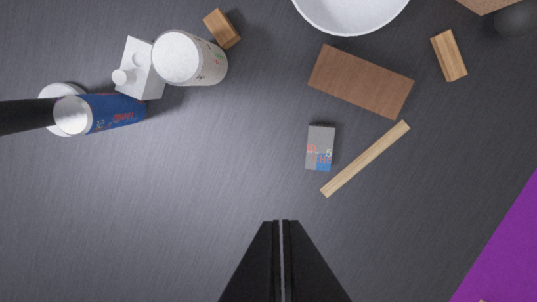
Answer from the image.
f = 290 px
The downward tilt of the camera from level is 75°.
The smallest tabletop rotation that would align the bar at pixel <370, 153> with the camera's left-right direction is 44°.
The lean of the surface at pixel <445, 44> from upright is 90°.
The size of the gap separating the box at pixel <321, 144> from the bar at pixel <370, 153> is 0.018 metres.
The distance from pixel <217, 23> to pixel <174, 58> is 0.107 metres.
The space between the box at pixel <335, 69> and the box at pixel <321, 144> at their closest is 0.043 metres.
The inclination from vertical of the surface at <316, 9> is 47°.
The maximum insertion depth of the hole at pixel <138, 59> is 0.005 metres.
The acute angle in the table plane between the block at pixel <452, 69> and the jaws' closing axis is 65°.
